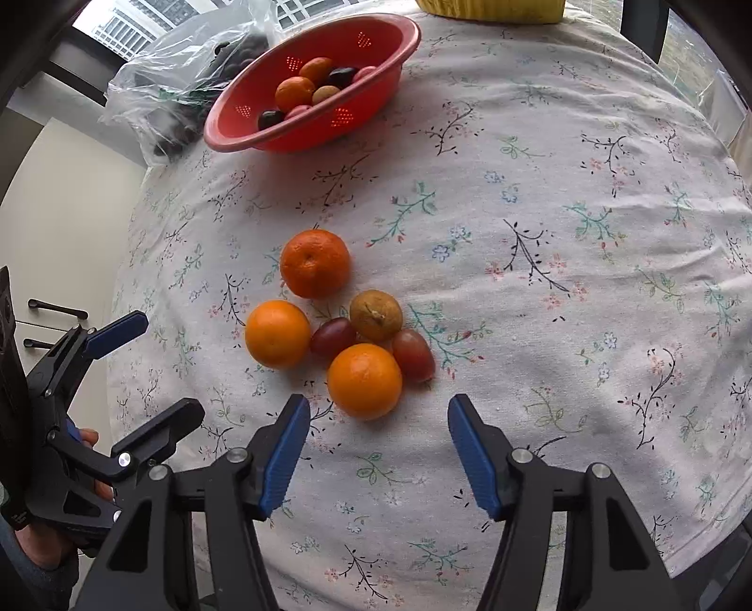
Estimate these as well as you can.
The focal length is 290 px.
[request] Which has the larger depth value, the small tan fruit seen at (x=374, y=310) or the red colander bowl?
[reply] the red colander bowl
[request] What's the orange seen at (x=364, y=378)'s width?
[reply] 1.4 inches
[request] Quick one: is the small tan fruit seen at (x=374, y=310) under 2 inches wide? (Y/N)
[reply] Y
